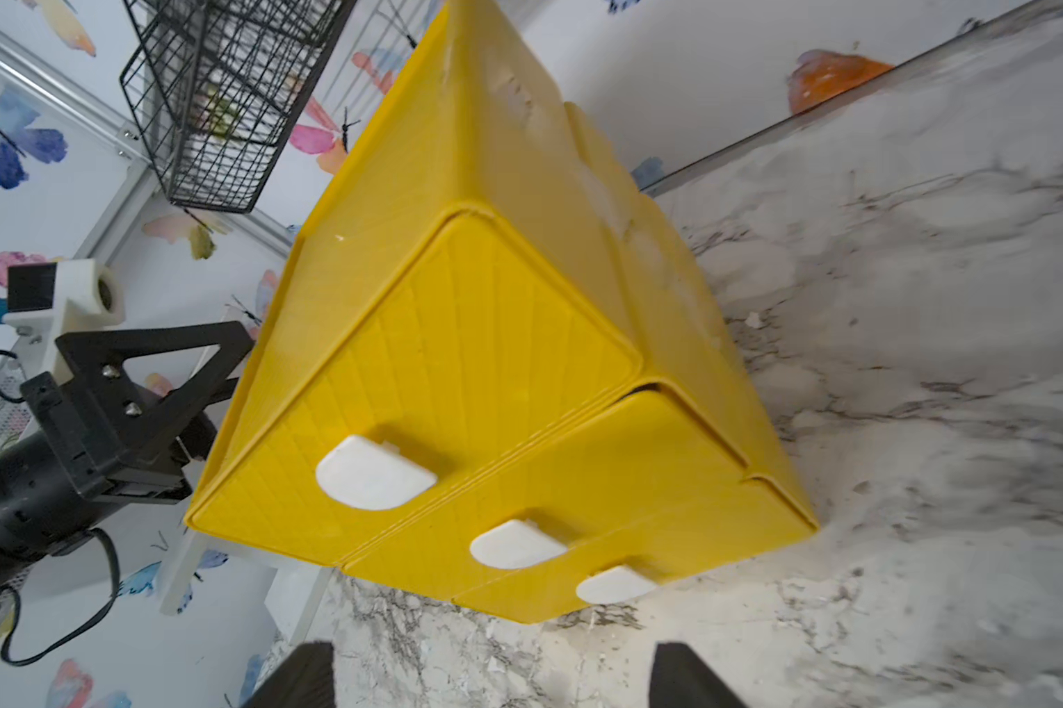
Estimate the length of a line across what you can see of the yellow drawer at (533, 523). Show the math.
Physical span ≈ 18.3 cm
Opposite edges: (360, 578), (737, 460)
Apparent span = √((737 − 360)² + (578 − 460)²) = 395 px
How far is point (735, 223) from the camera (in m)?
0.33
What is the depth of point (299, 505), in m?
0.19
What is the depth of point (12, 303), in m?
0.24
